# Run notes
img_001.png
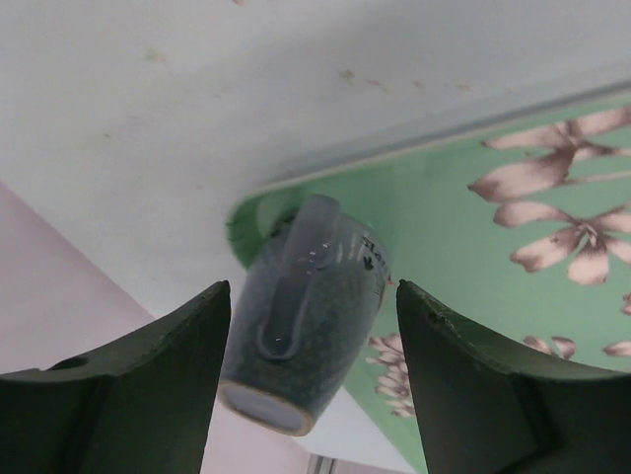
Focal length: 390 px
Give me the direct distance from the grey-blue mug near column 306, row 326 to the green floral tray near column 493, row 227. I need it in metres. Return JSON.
{"estimate_m": 0.090}

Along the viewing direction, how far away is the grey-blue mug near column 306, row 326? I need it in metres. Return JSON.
{"estimate_m": 0.149}

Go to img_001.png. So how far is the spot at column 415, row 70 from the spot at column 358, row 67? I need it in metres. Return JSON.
{"estimate_m": 0.020}

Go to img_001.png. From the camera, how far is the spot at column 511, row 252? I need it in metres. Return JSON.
{"estimate_m": 0.171}

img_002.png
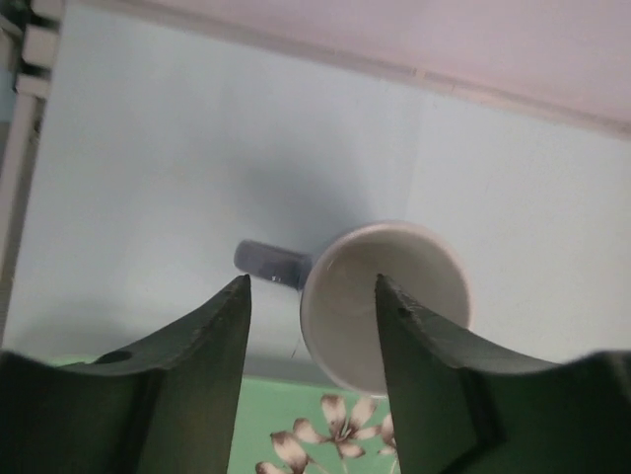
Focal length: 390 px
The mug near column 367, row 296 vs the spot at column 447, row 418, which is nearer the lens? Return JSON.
{"estimate": "spot at column 447, row 418"}

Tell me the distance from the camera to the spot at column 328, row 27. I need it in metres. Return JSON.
{"estimate_m": 0.213}

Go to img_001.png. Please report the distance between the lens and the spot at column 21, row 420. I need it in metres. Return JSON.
{"estimate_m": 0.048}

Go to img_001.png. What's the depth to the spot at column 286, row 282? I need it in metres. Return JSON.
{"estimate_m": 0.146}

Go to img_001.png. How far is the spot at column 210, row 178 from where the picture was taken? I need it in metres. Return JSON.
{"estimate_m": 0.203}

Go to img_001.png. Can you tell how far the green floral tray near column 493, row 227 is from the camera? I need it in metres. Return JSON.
{"estimate_m": 0.165}

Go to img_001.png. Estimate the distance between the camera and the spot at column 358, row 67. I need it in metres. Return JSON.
{"estimate_m": 0.138}

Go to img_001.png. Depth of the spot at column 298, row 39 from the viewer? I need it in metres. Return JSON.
{"estimate_m": 0.137}

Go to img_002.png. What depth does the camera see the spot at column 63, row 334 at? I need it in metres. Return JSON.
{"estimate_m": 0.213}

